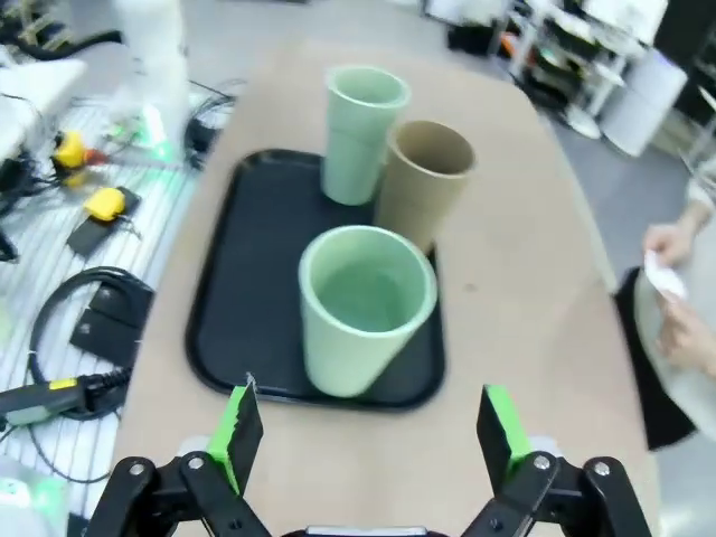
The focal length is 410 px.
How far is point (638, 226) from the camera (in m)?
2.086
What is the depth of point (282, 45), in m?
0.742
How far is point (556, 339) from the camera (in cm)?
45.8
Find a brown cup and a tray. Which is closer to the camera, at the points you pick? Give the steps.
Brown cup: pixel (423, 187), depth ≈ 34.8 cm
Tray: pixel (244, 321), depth ≈ 40.0 cm
Compare the depths: 34.8 < 40.0
Closer: brown cup
